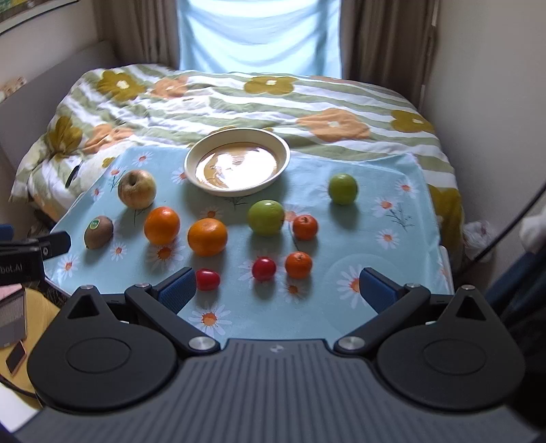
The distance from the camera to the bowl at <236, 161> is 49.5 cm.
When point <312, 169> and point <441, 88> are compared by distance to the camera, the closer is point <312, 169>.
Comparing point <129, 63> with point <314, 141>, the nearer to the camera is point <314, 141>.
